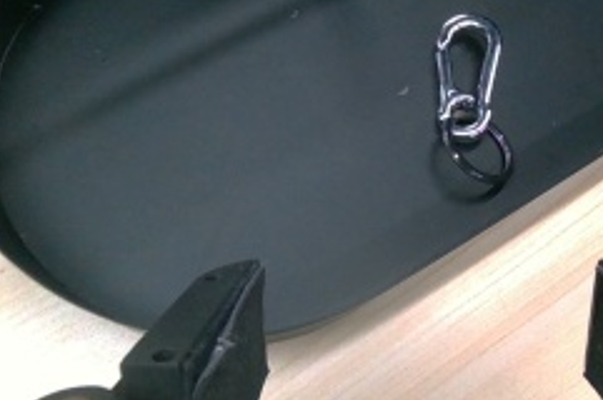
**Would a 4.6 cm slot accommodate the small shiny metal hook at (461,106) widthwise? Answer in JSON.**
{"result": true}

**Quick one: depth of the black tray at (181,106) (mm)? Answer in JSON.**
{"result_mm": 178}

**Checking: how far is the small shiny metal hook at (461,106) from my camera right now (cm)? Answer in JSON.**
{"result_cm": 19.6}

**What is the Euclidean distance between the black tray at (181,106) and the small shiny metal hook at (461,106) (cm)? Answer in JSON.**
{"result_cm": 9.7}

